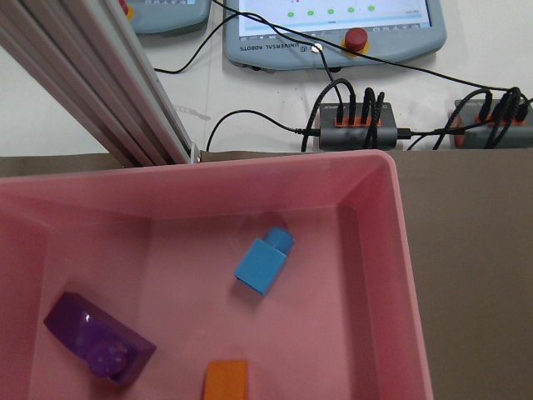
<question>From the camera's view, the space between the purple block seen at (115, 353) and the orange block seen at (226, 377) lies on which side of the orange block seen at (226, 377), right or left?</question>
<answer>left</answer>
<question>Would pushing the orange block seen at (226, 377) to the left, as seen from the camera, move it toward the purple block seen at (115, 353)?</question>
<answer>yes</answer>
